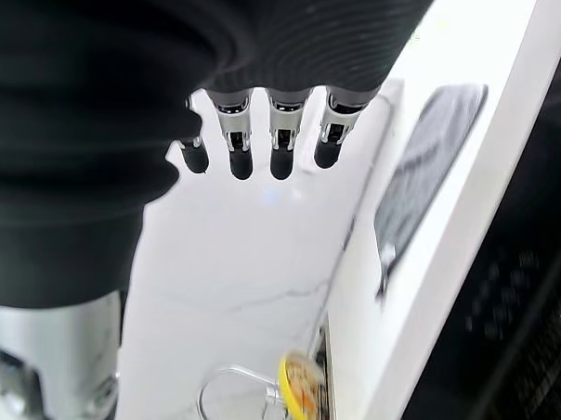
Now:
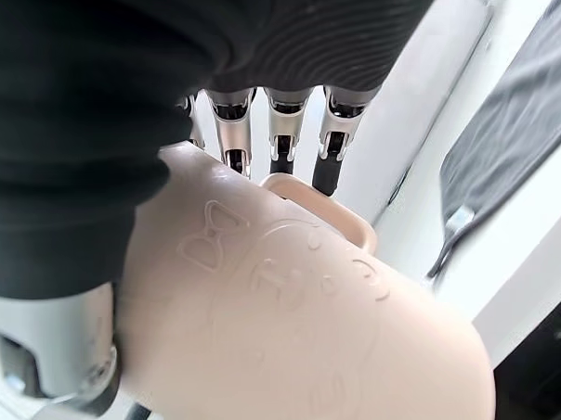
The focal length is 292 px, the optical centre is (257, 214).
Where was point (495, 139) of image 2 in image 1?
[401, 197]
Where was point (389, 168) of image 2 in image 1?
[339, 224]
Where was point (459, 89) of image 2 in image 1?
[379, 162]
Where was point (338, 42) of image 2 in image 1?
on the gripper
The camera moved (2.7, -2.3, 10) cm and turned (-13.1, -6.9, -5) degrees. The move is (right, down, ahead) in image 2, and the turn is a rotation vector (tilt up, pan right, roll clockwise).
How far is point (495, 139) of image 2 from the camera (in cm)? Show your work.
In image 1: (401, 197)
Lens distortion: small
Corrected for the turn = (401, 197) rotated by (13.1, 6.9, 5) degrees = (459, 140)
Parallax in x = 459 − 495 = -36 px
Pixels from centre = 459 − 257 = 202 px
Depth = (focal length × move right − pixels from centre × move ahead) ÷ parallax = (292 × 2.7 − 202 × 10) ÷ (-36) = (788.4 − 2020) ÷ (-36) = -1231.6 ÷ (-36) = 34.2 cm
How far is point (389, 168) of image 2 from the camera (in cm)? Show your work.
In image 1: (339, 224)
Lens distortion: small
Corrected for the turn = (339, 224) rotated by (13.1, 6.9, 5) degrees = (382, 165)
Parallax in x = 382 − 389 = -7 px, too small to triangulate
Depth by eye ≈ 75.7 cm
